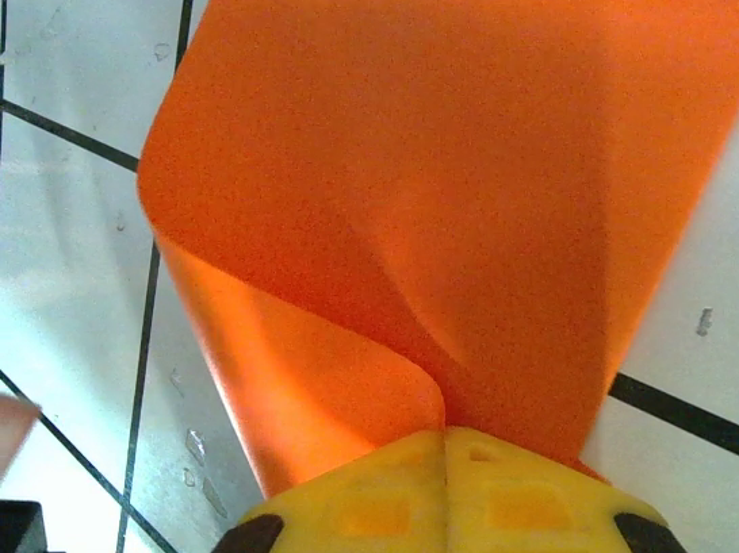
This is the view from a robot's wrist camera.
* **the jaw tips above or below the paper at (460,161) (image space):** below
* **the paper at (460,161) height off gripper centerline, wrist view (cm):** 4.8 up
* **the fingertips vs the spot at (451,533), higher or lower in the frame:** higher
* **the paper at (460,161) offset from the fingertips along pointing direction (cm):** 1.8
